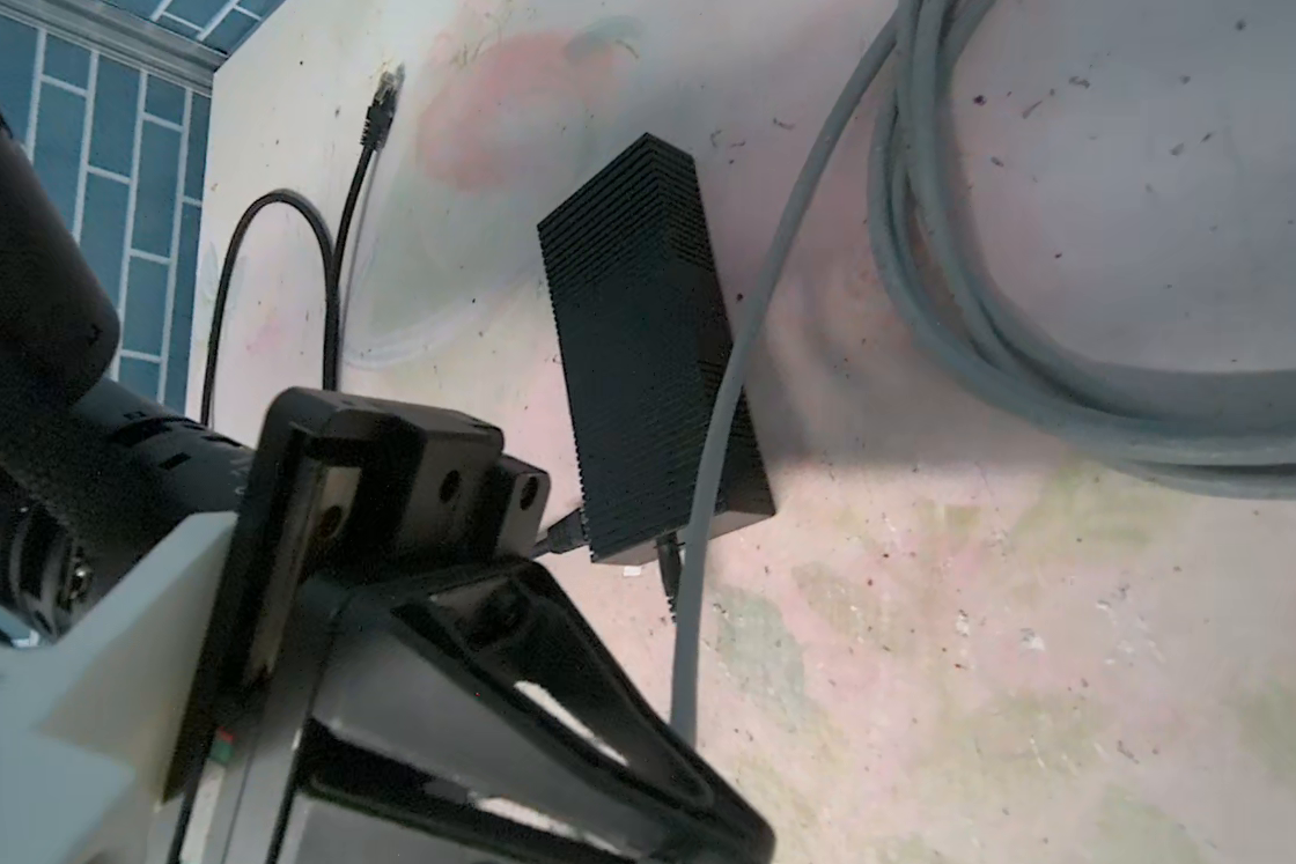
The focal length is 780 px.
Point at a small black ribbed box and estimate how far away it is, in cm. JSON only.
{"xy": [641, 324], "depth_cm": 28.6}
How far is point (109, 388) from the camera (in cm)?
15.3
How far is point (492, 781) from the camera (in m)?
0.117
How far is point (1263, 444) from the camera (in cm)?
18.0
